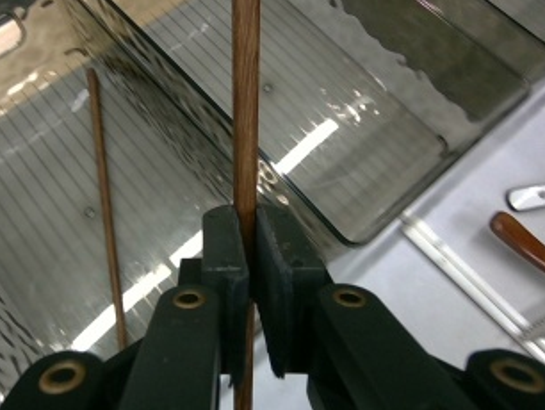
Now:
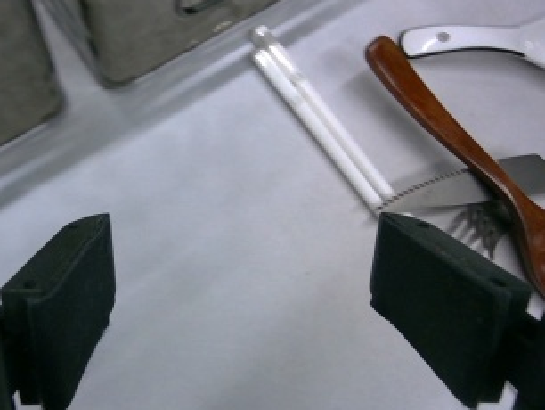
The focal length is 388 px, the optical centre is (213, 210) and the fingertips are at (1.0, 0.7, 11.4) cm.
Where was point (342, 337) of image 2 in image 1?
out of view
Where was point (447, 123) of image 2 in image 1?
out of view
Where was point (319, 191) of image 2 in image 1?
[468, 325]
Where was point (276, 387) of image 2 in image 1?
out of view
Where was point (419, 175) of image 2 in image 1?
[544, 304]
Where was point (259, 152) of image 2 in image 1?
[420, 302]
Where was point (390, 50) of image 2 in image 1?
[513, 226]
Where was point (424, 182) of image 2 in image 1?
out of view
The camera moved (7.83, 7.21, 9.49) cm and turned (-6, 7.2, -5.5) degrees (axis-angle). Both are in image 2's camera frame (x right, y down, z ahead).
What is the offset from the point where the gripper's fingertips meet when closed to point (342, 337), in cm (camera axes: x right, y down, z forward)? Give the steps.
In image 1: out of view, so can't triangulate
Estimated depth ≈ 17.3 cm
Right of the camera = (x - centre x) * depth / focal length = (342 - 213) * 17.3 / 388 = 5.8 cm
Down from the camera = (y - centre y) * depth / focal length = (337 - 210) * 17.3 / 388 = 5.7 cm
Offset = (right, down, depth) - fingertips = (5.8, 5.7, 17.3) - (1.0, 0.7, 11.4) = (4.8, 5.0, 5.9) cm
Between the fingers? no
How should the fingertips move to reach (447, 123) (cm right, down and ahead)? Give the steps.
In image 1: out of view, so can't triangulate
Estimated depth ≈ 18.2 cm
Right of the camera = (x - centre x) * depth / focal length = (447 - 213) * 18.2 / 388 = 11.0 cm
Down from the camera = (y - centre y) * depth / focal length = (123 - 210) * 18.2 / 388 = -4.1 cm
Offset = (right, down, depth) - fingertips = (11.0, -4.1, 18.2) - (1.0, 0.7, 11.4) = (10.0, -4.8, 6.8) cm
Between the fingers? no
